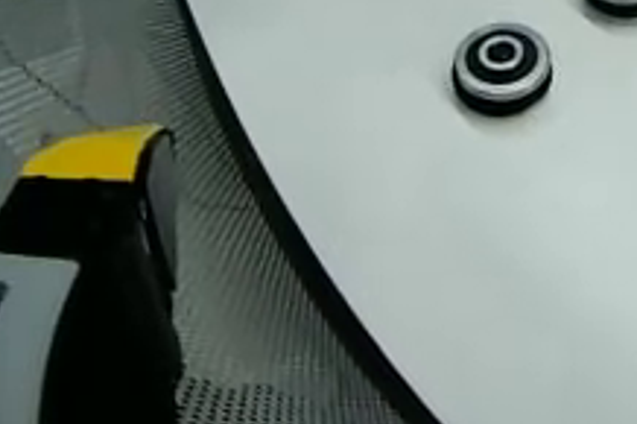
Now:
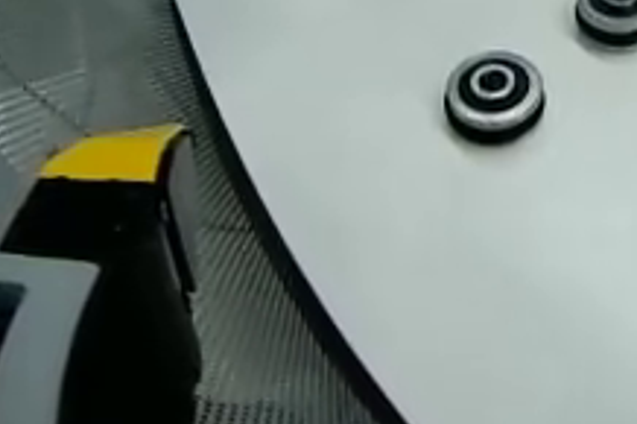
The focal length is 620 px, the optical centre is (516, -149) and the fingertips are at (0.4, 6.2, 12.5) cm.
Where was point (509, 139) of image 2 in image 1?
[516, 111]
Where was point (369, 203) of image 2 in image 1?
[376, 176]
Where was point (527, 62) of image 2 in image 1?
[535, 34]
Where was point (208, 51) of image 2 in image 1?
[210, 24]
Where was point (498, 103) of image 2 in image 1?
[505, 75]
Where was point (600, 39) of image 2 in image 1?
[606, 11]
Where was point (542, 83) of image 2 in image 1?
[549, 55]
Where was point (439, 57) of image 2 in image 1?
[444, 30]
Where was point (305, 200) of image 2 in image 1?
[309, 175]
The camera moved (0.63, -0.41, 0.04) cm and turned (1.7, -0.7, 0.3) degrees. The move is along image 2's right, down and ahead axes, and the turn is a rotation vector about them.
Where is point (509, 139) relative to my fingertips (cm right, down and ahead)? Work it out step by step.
Same point in image 1: (516, 111)
Lens distortion: too large to triangulate
Depth ≈ 24.2 cm
Right of the camera ≈ -0.3 cm
Down from the camera ≈ 12.1 cm
Offset = (right, down, depth) - fingertips = (-0.3, 12.1, 24.2) - (0.4, 6.2, 12.5) = (-0.7, 5.9, 11.7) cm
Between the fingers? no
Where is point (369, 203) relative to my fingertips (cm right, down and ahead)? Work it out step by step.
Same point in image 1: (376, 176)
Lens distortion: too large to triangulate
Depth ≈ 21.8 cm
Right of the camera ≈ -6.0 cm
Down from the camera ≈ 14.3 cm
Offset = (right, down, depth) - fingertips = (-6.0, 14.3, 21.8) - (0.4, 6.2, 12.5) = (-6.4, 8.1, 9.3) cm
Between the fingers? no
